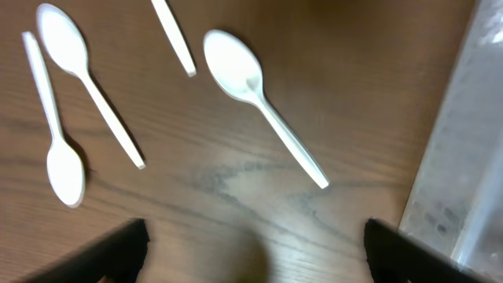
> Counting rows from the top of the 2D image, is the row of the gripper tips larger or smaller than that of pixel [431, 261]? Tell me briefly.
The row number is smaller for the gripper tips.
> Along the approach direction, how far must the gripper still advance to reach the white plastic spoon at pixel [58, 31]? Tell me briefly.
Around 18.2 cm to go.
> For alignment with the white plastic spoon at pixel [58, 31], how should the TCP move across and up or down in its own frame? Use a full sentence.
Move 17.9 cm to the left and 6.1 cm up to align with the white plastic spoon at pixel [58, 31].
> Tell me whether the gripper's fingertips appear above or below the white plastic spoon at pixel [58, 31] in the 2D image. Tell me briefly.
The gripper's fingertips appear below the white plastic spoon at pixel [58, 31] in the 2D image.
